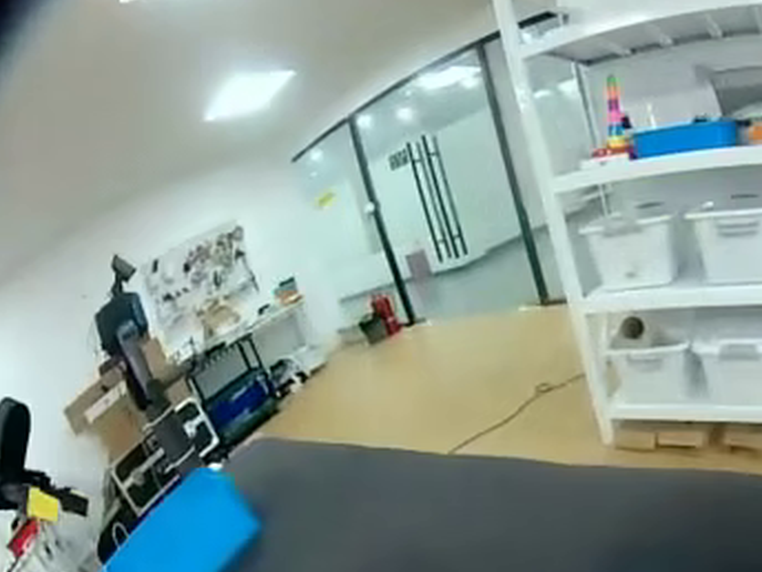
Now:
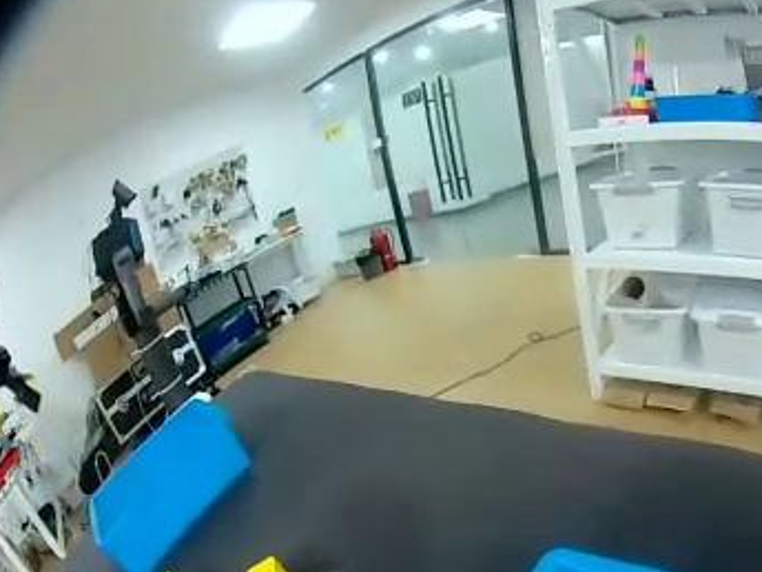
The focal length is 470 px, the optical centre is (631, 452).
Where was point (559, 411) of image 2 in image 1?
[571, 456]
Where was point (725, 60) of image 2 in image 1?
[697, 89]
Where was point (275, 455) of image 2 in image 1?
[285, 518]
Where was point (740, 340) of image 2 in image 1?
[745, 368]
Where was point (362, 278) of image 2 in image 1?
[367, 343]
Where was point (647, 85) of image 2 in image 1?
[624, 123]
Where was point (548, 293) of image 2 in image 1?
[550, 343]
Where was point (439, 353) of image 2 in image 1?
[449, 411]
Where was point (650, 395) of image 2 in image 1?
[661, 434]
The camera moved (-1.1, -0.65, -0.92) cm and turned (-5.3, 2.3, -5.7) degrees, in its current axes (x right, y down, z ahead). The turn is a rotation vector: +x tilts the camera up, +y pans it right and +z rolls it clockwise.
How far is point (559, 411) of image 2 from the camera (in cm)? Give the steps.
Match in image 1: (571, 456)
Lens distortion: small
With the camera's turn undone = (571, 456) rotated by (5.3, -2.3, 5.7) degrees = (554, 405)
Shift in y = 405 − 411 = -6 px, too small to triangulate
Depth by eye ≈ 168.0 cm
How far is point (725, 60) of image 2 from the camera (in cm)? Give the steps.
Match in image 1: (697, 89)
Lens distortion: too large to triangulate
Depth by eye ≈ 112.6 cm
